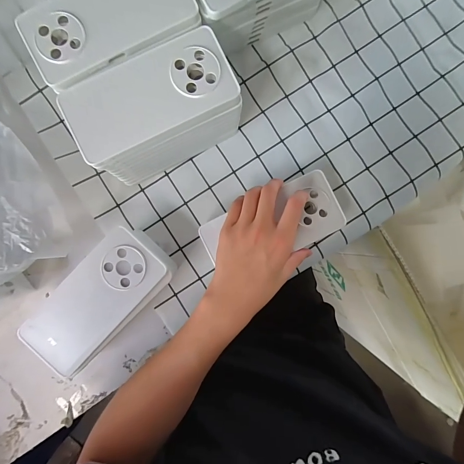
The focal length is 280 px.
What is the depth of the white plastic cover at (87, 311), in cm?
31.9
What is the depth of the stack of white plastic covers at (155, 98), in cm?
32.7
